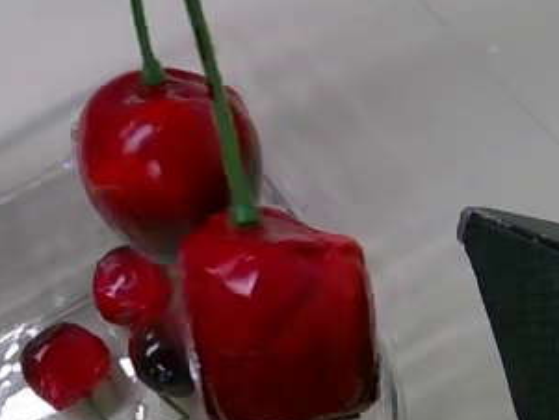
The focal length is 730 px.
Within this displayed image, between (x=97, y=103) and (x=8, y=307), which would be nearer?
(x=97, y=103)

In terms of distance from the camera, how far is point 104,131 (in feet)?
0.31

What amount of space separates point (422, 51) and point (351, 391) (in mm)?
273

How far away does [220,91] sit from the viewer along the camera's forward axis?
9.7 centimetres

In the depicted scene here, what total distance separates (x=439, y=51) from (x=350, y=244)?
10.46 inches

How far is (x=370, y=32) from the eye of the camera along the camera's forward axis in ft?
1.14

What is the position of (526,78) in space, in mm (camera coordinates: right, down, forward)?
(105, -57, 329)

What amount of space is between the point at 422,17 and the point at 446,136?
6.7 centimetres

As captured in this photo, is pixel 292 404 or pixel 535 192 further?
pixel 535 192

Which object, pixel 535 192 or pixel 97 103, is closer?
pixel 97 103

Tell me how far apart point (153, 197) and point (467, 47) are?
0.27 metres

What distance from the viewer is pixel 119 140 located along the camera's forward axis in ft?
0.31

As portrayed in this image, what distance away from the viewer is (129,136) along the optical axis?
9.4 centimetres

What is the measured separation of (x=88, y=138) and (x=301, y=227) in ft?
0.10

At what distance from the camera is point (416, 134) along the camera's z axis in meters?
0.32

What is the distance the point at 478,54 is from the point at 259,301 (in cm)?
27.8

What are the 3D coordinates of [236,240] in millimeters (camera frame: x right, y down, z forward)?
(-6, 4, 90)

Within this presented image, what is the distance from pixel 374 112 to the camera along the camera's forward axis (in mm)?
325

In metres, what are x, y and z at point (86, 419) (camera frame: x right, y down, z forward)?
(-0.073, 0.079, 0.269)

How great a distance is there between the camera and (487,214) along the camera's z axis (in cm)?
10.6

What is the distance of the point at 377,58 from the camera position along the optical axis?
1.113 feet
